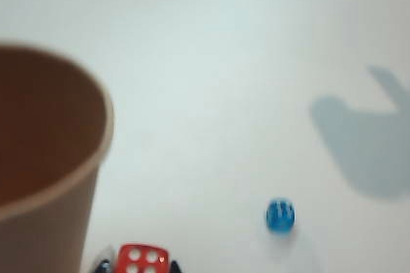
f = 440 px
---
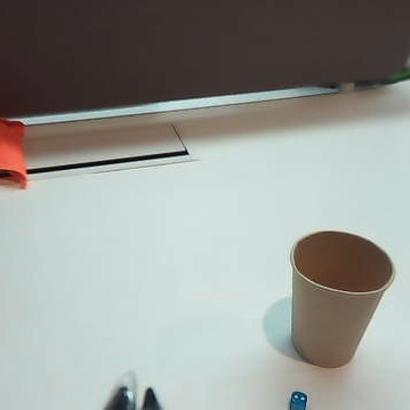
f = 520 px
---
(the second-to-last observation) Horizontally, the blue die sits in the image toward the right.
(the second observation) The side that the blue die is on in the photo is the right.
